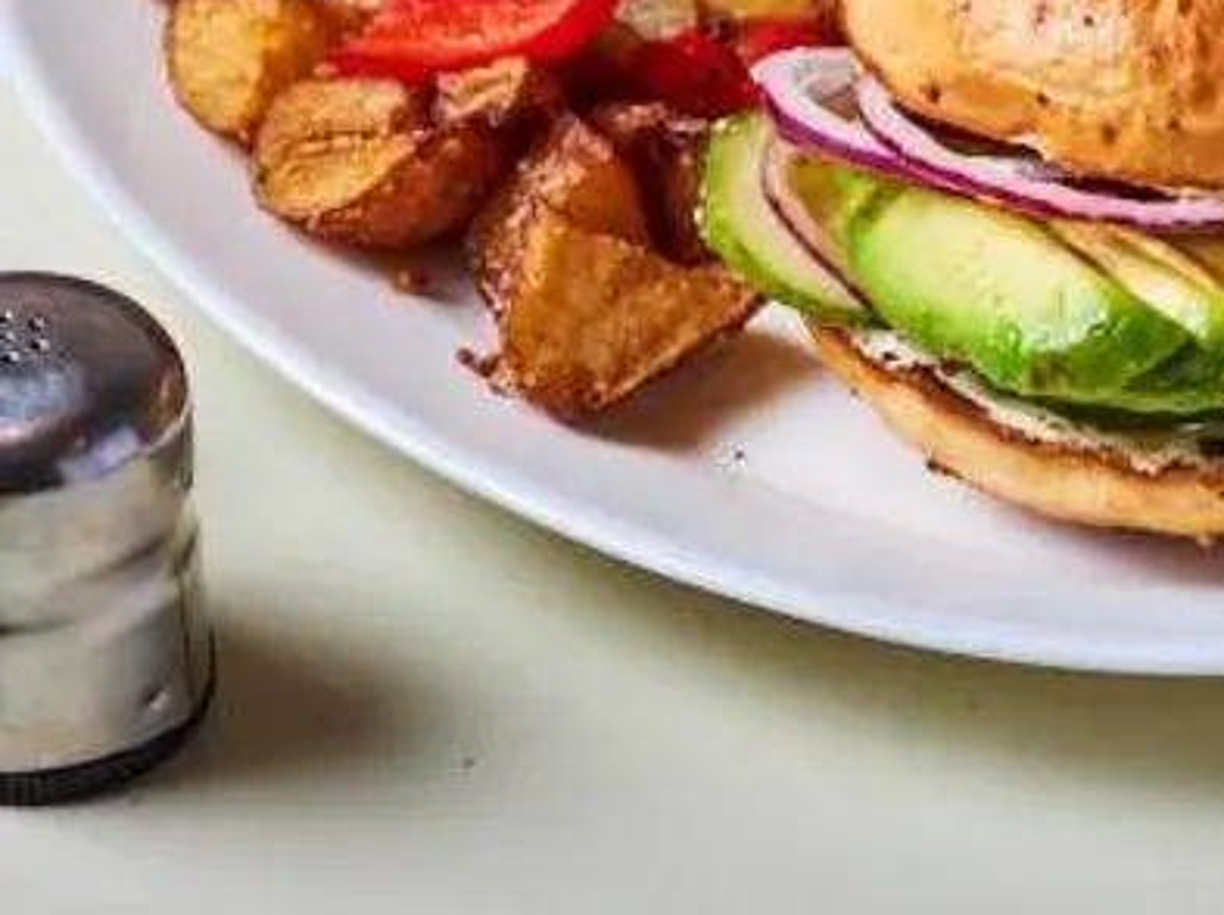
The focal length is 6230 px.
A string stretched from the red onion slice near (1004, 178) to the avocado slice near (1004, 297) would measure 1.9cm.
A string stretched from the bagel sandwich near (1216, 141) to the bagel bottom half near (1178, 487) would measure 4.5cm.
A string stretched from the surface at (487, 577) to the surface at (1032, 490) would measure 7.8cm.
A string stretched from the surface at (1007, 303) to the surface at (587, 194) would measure 9.5cm.
